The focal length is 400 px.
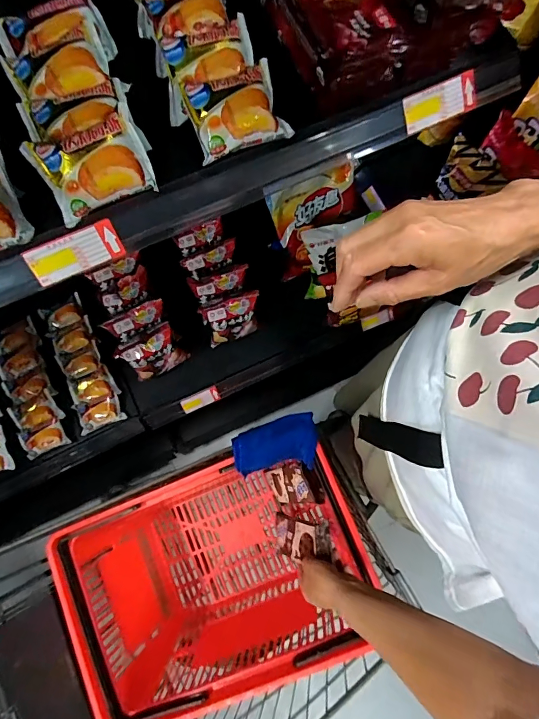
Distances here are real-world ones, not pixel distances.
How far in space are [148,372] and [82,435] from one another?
21.2 cm

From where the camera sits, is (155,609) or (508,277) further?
(155,609)

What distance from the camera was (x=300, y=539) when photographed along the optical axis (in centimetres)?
64.4

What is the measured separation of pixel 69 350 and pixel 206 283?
0.361m

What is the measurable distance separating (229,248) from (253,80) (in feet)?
1.581

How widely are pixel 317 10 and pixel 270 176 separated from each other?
0.480 feet

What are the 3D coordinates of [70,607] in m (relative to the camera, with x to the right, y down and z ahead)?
(-0.320, 0.398, 0.639)

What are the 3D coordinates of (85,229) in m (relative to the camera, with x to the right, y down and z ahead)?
(-0.185, -0.131, 0.400)

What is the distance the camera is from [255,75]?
1.281 feet

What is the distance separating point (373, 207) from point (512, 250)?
81.3 centimetres

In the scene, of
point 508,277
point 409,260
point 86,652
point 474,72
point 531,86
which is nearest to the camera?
point 409,260

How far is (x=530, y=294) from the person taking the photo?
284 millimetres

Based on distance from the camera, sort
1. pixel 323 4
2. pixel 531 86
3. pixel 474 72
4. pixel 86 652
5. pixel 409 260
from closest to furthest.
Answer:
pixel 409 260 < pixel 323 4 < pixel 474 72 < pixel 86 652 < pixel 531 86

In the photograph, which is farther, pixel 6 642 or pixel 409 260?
pixel 6 642

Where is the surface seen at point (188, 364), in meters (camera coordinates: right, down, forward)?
(-0.203, 0.013, 0.998)

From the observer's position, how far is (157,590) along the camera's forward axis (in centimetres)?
83.3

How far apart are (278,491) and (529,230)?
2.136ft

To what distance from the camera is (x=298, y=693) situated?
23.78 inches

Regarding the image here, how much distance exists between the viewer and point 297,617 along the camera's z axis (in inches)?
26.34

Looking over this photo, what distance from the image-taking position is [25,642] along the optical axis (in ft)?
2.107

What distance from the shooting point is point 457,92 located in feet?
1.459

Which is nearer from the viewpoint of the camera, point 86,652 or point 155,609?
point 86,652

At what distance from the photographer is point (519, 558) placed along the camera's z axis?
8.33 inches
